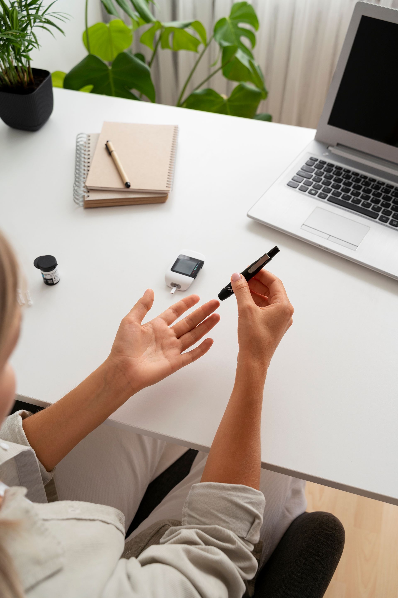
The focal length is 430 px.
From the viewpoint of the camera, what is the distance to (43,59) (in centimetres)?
177

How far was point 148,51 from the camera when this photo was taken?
226cm

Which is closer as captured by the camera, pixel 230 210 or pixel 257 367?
pixel 257 367

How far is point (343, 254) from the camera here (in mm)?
863

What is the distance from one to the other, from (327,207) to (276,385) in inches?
18.0

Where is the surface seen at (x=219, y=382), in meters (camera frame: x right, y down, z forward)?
(0.03, 0.14, 0.69)

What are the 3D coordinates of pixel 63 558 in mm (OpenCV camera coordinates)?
(-150, 287, 469)

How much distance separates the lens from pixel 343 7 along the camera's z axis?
72.3 inches

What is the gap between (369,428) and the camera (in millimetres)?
642

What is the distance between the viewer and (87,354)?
716mm

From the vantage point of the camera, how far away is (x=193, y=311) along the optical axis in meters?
0.75

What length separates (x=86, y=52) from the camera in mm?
2129

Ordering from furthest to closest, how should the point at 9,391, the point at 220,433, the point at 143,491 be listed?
1. the point at 143,491
2. the point at 220,433
3. the point at 9,391

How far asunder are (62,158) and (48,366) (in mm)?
612

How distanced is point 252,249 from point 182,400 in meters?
0.36

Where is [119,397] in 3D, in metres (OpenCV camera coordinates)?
(-0.12, 0.15, 0.65)

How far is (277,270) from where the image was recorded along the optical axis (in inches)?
33.5

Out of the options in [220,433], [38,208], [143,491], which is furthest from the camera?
[38,208]

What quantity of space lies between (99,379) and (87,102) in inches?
37.4

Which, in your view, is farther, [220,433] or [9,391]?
[220,433]

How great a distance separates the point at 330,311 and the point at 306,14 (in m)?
1.72

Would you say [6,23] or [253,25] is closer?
[6,23]

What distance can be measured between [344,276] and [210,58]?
1.81m
